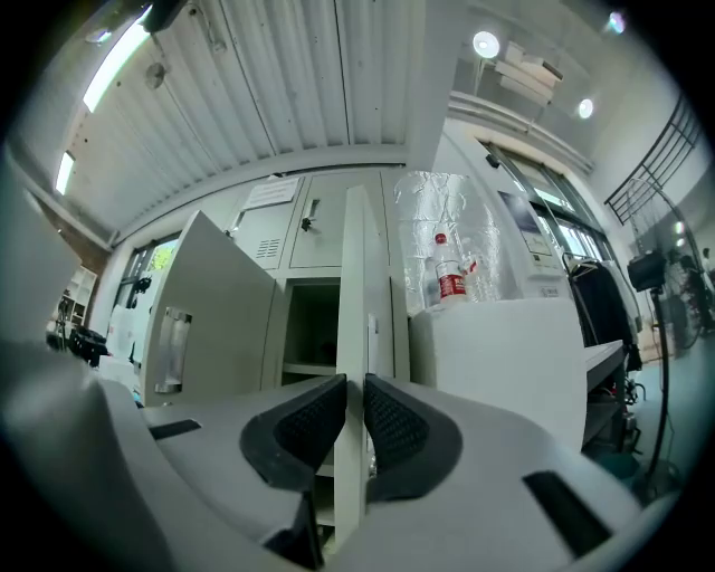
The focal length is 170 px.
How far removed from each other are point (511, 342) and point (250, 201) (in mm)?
913

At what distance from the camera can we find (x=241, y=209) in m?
0.541

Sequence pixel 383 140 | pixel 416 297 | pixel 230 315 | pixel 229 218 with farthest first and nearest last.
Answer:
pixel 383 140 > pixel 229 218 > pixel 416 297 > pixel 230 315

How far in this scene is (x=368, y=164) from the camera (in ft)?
4.311

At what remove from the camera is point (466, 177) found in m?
0.672

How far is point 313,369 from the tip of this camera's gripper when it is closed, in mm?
261

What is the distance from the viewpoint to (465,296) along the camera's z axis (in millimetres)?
376

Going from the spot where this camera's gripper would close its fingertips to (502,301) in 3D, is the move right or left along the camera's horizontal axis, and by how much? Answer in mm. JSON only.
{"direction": "right", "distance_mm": 322}

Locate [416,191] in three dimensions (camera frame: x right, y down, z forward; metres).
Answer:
(0.246, -0.416, 0.628)

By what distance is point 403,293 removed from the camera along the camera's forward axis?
0.384m

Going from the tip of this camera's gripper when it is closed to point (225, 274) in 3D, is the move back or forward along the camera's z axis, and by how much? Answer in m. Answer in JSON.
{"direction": "forward", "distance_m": 0.142}

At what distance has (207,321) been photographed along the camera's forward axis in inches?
8.26

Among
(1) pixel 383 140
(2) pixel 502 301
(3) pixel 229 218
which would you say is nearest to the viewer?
(2) pixel 502 301

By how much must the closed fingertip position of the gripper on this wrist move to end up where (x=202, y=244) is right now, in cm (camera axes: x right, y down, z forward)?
(-22.7, -12.3, 9.0)

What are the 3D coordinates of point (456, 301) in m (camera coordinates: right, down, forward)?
(0.239, 0.026, 0.373)

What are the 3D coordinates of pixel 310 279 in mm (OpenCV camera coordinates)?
(-121, -27, 418)

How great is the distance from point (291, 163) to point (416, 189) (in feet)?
4.255

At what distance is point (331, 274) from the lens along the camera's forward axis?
41.2cm

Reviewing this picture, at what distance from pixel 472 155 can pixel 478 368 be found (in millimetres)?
2361

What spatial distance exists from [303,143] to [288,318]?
1.726 meters

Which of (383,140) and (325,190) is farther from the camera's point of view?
(383,140)

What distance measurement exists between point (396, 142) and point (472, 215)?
1.301 metres

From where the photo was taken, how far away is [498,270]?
1.480 feet

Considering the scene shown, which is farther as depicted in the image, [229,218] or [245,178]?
[245,178]

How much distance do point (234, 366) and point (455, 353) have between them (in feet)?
1.346

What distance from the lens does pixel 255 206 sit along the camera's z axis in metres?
0.539

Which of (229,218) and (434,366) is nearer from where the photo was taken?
(434,366)
